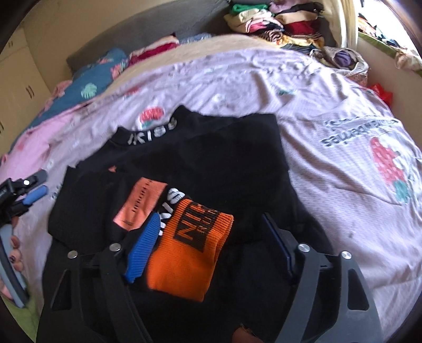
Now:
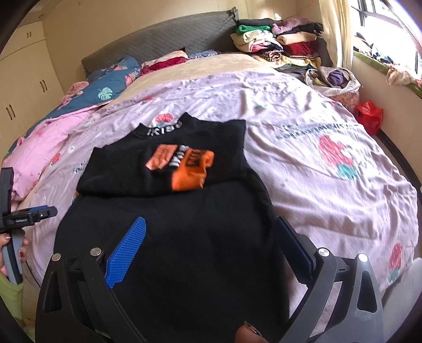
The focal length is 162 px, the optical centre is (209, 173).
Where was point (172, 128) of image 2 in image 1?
[163, 130]
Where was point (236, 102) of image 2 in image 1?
[250, 86]
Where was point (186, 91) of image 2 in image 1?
[180, 76]
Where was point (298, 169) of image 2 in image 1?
[362, 199]
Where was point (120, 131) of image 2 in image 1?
[98, 137]
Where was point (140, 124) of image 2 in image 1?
[119, 127]
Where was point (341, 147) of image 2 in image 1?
[392, 154]
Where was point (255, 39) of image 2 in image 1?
[252, 19]
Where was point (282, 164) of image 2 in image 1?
[344, 193]
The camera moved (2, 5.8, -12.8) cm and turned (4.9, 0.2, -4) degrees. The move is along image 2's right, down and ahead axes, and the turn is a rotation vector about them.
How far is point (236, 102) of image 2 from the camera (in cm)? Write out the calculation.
Same point in image 1: (250, 86)
Lens distortion: too large to triangulate
Estimated depth ≈ 45.7 cm
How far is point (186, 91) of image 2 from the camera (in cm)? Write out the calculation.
Same point in image 1: (180, 76)
Lens distortion: too large to triangulate
Estimated depth ≈ 61.5 cm
